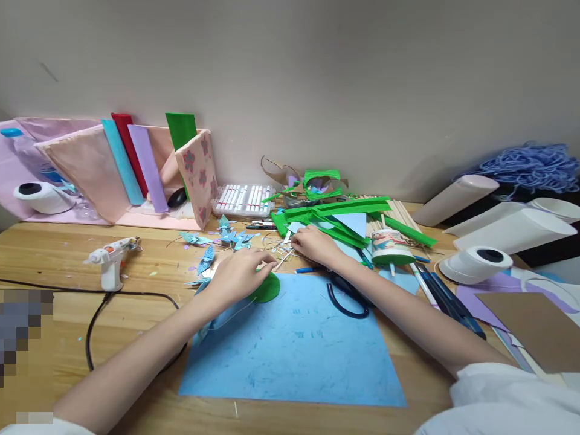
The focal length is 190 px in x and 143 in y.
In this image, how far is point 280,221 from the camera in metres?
0.46

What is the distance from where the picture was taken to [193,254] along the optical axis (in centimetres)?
39.4

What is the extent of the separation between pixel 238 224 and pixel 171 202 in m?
0.19

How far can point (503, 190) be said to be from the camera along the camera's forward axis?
44.5cm

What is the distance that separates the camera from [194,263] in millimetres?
378

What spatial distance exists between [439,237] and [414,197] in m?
0.15

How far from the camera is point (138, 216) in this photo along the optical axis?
0.44m

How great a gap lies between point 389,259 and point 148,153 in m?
0.58

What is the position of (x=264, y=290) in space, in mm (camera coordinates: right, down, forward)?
(-51, 180, 356)

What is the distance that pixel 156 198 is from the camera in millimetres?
410

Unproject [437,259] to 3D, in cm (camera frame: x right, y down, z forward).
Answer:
(31.9, 12.1, 48.6)

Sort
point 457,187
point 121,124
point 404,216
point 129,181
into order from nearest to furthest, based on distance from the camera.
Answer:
point 121,124 → point 129,181 → point 457,187 → point 404,216

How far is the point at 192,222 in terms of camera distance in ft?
1.47

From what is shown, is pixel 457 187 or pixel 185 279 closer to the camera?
pixel 185 279

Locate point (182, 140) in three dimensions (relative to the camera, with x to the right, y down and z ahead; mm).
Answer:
(-206, -197, 333)

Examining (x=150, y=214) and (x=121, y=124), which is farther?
(x=150, y=214)

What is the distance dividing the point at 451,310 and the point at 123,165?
75.8 cm

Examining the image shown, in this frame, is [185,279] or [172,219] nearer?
[185,279]

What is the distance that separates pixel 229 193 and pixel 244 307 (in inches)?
13.85

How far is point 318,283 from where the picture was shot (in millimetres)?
389

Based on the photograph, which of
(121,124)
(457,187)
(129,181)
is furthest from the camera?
(457,187)

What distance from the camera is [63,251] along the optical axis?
35.3 cm

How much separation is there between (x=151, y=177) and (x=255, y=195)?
25.3 cm
